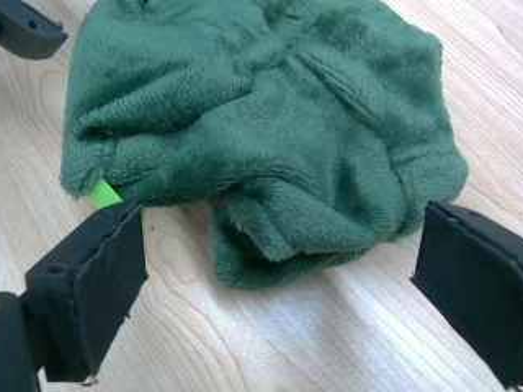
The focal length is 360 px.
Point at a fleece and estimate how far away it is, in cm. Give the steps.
Pixel: (255, 106)
Edge pixels: (64, 144), (455, 144)
Apparent span = 455 - 64 = 391 px
Actual span ≈ 13.8 cm
Distance = focal length × actual span / apparent span = 360 × 13.8 / 391 = 12.7 cm
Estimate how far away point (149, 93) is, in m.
0.12
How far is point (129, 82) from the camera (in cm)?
12.0
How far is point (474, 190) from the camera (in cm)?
16.7
